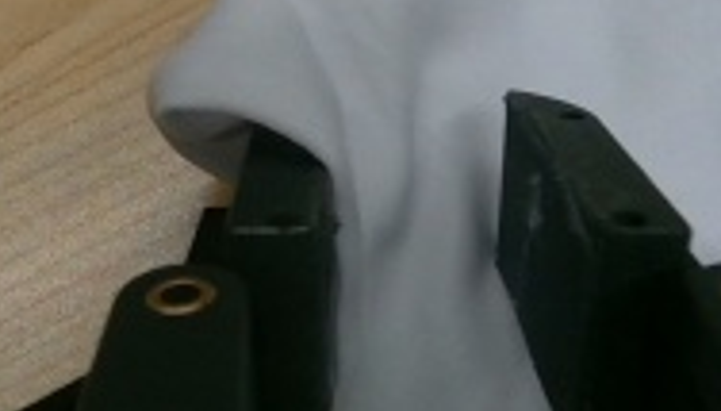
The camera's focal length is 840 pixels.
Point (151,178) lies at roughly 11.5 cm from the camera.
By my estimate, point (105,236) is 11.2 cm from the camera.
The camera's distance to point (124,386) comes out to 5.9 cm.
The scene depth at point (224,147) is 9.5 cm.
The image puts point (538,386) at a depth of 8.6 cm.
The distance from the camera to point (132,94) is 11.9 cm.
